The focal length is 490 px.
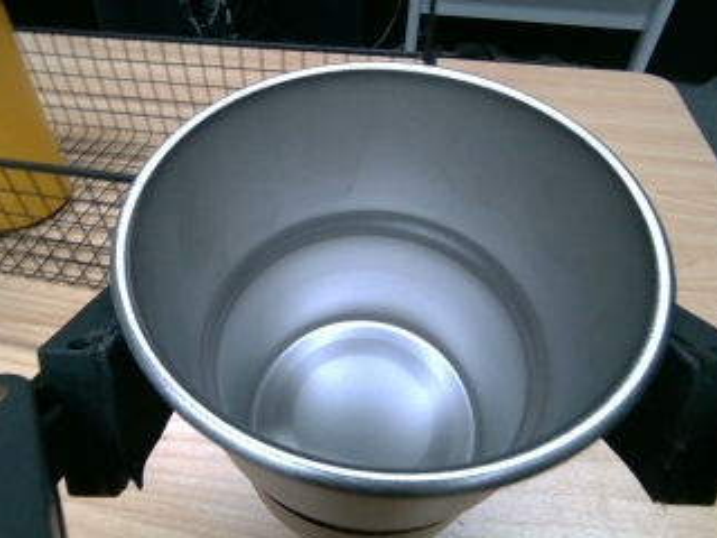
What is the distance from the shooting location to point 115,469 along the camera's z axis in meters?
0.069

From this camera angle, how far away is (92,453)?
2.68 inches

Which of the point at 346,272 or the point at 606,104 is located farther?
the point at 606,104

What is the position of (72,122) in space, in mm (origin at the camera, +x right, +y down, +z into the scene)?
(-221, -113, 360)

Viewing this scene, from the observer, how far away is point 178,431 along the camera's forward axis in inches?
7.43

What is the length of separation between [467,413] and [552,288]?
39 mm

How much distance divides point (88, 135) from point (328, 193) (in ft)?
1.044

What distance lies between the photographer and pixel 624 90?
399mm

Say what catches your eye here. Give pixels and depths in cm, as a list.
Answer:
- steel cup (393,294): 12.7 cm

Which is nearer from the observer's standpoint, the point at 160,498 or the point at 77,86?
the point at 160,498

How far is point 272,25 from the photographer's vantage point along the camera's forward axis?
1886 mm

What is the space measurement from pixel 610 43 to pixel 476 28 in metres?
0.492

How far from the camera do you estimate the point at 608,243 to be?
0.268ft

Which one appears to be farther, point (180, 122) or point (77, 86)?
point (77, 86)

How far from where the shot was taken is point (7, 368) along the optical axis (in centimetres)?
20.7

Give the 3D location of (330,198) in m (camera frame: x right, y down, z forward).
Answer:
(-0.006, -0.016, 0.108)

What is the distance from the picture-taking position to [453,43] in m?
1.993

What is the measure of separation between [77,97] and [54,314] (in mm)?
245
